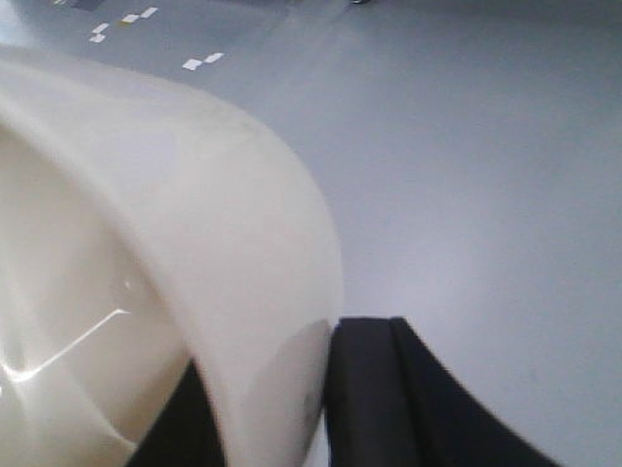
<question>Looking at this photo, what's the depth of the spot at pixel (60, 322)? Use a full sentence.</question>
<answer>The spot at pixel (60, 322) sits 17.4 cm from the camera.</answer>
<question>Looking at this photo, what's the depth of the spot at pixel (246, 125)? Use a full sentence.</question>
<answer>The spot at pixel (246, 125) sits 14.5 cm from the camera.</answer>
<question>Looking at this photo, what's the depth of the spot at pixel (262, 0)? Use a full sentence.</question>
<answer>The spot at pixel (262, 0) sits 222.2 cm from the camera.</answer>
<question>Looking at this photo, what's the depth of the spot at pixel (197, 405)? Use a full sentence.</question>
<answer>The spot at pixel (197, 405) sits 9.0 cm from the camera.</answer>
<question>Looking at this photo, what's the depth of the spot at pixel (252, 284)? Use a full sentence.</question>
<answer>The spot at pixel (252, 284) sits 11.2 cm from the camera.</answer>
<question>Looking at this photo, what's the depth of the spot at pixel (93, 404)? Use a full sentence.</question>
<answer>The spot at pixel (93, 404) sits 17.4 cm from the camera.</answer>
